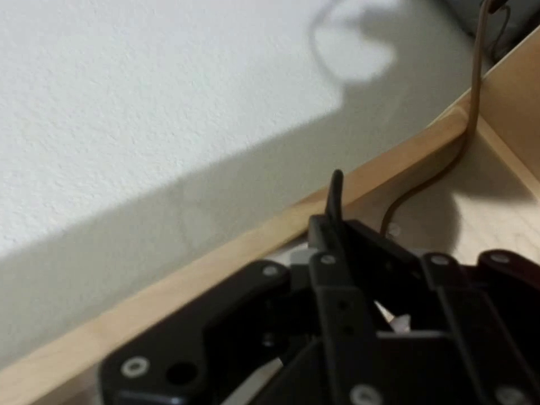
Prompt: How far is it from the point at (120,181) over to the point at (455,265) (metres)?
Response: Roughly 0.434 metres.

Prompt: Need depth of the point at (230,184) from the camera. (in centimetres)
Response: Close to 53.8 centimetres.

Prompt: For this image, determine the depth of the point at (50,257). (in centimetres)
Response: Roughly 42.9 centimetres.

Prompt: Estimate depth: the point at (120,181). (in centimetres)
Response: The camera is 48.6 centimetres from the point at (120,181).

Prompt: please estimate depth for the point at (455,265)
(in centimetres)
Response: Somewhere near 12.0 centimetres.

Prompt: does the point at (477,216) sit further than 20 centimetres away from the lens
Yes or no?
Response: Yes.

